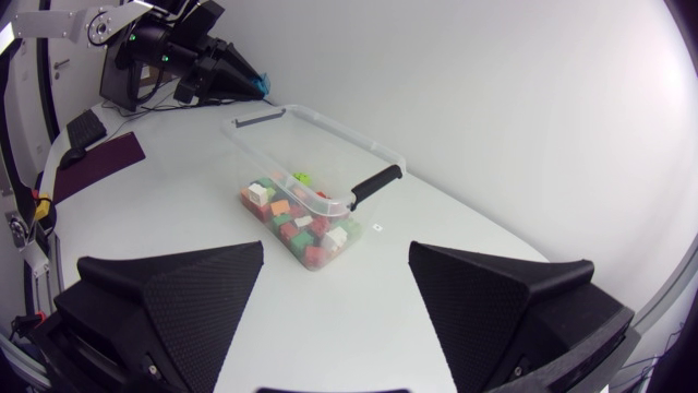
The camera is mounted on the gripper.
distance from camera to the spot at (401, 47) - 58.5 centimetres
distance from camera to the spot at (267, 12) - 80.9 centimetres
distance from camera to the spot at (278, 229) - 41.7 centimetres
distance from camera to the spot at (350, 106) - 76.9 centimetres
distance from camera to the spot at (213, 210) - 45.9 centimetres
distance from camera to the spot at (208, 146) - 64.8 centimetres
